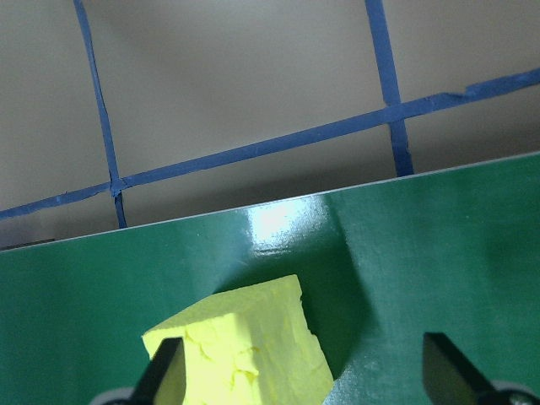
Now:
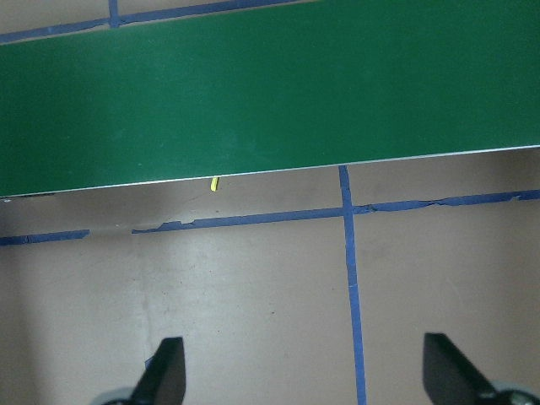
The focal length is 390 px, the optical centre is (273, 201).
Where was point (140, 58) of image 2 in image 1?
[113, 276]
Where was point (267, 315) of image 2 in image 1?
out of view
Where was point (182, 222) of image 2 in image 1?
out of view
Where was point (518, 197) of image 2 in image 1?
out of view
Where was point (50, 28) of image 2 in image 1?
[58, 197]
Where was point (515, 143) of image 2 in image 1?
out of view
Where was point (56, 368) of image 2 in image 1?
out of view
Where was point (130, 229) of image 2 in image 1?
out of view
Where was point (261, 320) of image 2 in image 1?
out of view
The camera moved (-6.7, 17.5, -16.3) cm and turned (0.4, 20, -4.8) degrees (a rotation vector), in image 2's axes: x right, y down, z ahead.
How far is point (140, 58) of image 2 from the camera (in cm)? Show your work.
In image 1: (113, 276)
Lens distortion: small
With the camera's turn undone = (113, 276) rotated by (-0.4, -20, 4.8) degrees = (-91, 274)
Disparity in x = -91 - 140 = -231 px
Pixels from centre = -91 - 273 = -364 px
Depth = (focal length · move right - pixels from centre · move ahead) / disparity = (390 · (-6.7) - (-364) · (-16.3)) / (-231) = (-2613 - 5933.2) / (-231) = -8546.2 / (-231) = 37.0 cm
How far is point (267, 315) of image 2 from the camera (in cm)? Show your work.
In image 1: out of view, so can't triangulate
Depth ≈ 45.4 cm
